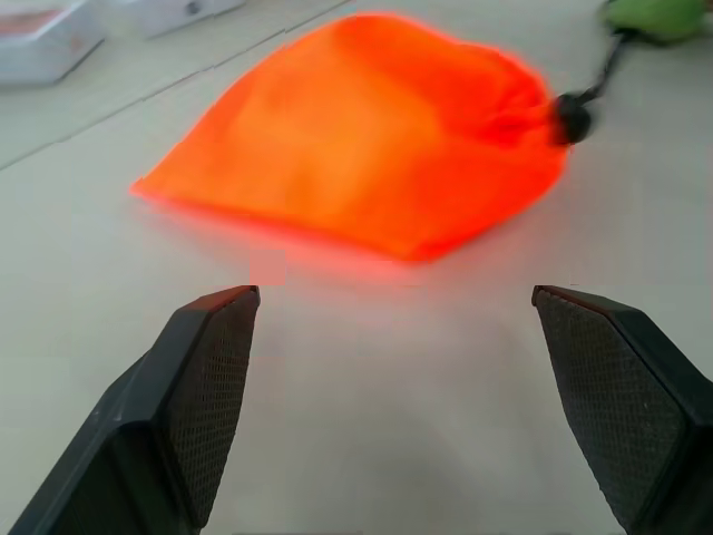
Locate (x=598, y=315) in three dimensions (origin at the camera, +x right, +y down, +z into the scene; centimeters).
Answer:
(4.3, 0.8, 7.7)

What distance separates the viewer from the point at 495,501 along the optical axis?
0.299 feet

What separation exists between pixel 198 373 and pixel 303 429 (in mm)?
37

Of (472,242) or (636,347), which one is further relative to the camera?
(472,242)

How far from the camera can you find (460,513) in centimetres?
9.1

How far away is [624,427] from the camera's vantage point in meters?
0.069

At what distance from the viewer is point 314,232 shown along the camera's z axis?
0.162 meters

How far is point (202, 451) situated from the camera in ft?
0.220

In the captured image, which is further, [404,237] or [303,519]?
[404,237]

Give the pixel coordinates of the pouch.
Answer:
(357, 134)

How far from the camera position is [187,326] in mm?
73

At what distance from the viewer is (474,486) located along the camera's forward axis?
0.094 metres

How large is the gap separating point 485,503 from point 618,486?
0.098 ft

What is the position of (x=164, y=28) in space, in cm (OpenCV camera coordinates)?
(-15.9, -20.1, 35.9)

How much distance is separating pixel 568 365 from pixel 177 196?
0.152m

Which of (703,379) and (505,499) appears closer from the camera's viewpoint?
(703,379)

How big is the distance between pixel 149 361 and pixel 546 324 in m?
0.079

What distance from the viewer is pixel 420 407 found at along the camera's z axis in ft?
0.355
